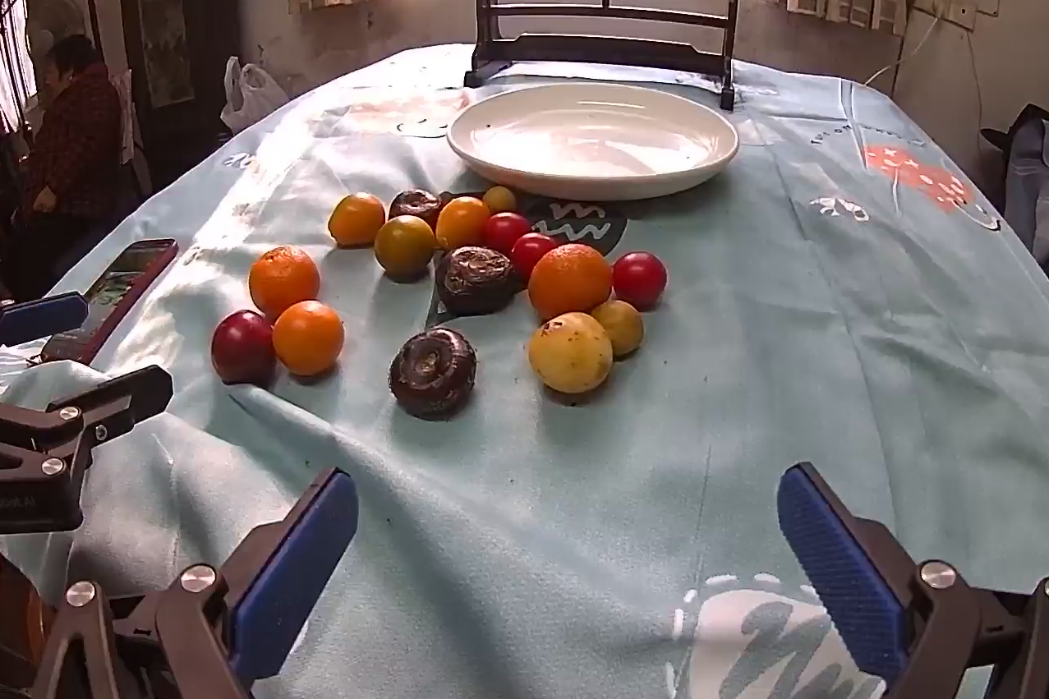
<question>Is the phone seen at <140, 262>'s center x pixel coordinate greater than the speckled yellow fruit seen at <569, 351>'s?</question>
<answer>no</answer>
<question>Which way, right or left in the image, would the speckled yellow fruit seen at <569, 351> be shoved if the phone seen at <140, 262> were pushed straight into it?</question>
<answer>right</answer>
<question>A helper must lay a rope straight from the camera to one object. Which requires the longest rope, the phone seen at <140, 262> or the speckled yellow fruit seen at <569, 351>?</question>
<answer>the phone</answer>
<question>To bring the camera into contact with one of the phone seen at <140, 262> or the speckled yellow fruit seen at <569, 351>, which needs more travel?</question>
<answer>the phone</answer>
